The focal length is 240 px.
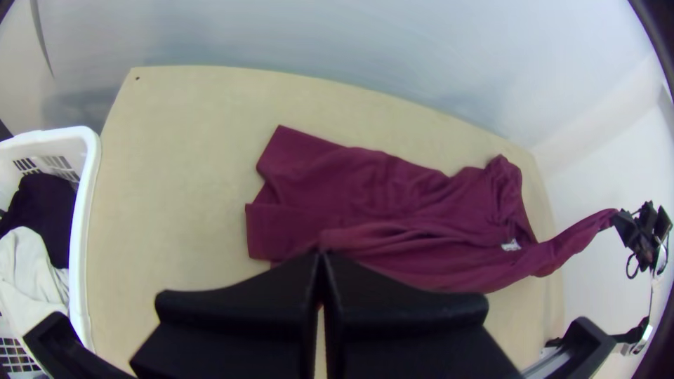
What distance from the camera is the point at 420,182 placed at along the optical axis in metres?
0.318

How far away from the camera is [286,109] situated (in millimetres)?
316

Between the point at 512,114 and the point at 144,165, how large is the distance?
1.019 meters

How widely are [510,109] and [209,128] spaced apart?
35.31 inches

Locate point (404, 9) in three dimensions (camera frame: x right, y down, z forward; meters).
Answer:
(0.160, -0.348, 0.338)

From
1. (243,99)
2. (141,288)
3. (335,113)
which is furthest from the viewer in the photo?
(335,113)

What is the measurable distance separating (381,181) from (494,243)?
0.821ft

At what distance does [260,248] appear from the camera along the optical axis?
0.779 ft

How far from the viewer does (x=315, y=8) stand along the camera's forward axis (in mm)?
339

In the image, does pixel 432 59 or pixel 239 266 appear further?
pixel 432 59

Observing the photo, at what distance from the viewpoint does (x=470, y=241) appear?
31.3 cm

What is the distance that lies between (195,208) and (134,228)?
0.244 ft

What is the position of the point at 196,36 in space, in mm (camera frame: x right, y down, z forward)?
(-235, -301, 347)

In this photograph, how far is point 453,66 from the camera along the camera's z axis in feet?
1.538

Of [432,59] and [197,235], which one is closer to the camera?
[197,235]

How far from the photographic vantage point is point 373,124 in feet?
1.191

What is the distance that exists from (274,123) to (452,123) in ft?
1.280

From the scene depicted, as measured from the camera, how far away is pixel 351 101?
0.367 m

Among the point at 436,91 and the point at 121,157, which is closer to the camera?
the point at 121,157

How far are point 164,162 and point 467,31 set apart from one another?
1.987 ft

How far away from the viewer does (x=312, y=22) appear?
0.365 metres

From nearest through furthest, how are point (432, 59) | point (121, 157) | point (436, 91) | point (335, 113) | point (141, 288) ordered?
1. point (141, 288)
2. point (121, 157)
3. point (335, 113)
4. point (432, 59)
5. point (436, 91)

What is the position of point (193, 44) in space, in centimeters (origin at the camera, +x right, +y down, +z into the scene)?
(-24.8, -29.3, 36.0)
